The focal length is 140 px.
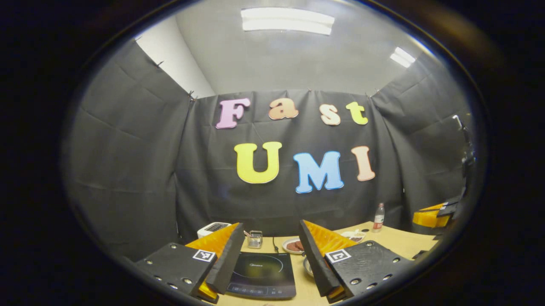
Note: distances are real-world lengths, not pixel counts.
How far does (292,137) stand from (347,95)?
0.864m

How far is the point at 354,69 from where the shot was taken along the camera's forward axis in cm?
162.9

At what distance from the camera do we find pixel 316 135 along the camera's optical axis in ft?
3.359

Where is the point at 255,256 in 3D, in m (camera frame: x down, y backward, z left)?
(0.515, -0.454, 0.081)

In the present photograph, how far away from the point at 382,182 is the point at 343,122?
0.692m

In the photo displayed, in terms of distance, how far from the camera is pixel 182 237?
2.522 ft

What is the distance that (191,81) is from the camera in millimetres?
1521

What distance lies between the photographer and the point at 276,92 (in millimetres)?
1196

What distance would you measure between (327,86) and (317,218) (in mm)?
2535

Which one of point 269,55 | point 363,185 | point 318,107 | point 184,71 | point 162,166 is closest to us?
point 162,166

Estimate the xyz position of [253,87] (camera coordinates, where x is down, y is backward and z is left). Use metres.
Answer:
(-1.539, -2.308, 0.389)

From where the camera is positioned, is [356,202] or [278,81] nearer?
[356,202]

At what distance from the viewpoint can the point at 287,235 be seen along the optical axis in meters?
0.846

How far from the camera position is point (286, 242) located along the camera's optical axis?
2.188ft

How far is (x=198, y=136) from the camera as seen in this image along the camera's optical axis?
40.84 inches

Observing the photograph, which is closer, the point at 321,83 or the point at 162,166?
the point at 162,166

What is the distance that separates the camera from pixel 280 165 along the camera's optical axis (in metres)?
0.969

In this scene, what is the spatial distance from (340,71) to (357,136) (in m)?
1.757

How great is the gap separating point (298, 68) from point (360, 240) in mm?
2635

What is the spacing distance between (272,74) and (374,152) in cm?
213.1

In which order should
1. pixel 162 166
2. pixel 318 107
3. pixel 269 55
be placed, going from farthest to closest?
pixel 269 55 → pixel 318 107 → pixel 162 166

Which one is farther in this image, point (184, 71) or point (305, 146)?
point (184, 71)

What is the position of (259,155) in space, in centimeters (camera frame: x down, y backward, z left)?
(-1.0, -99.1, 10.0)
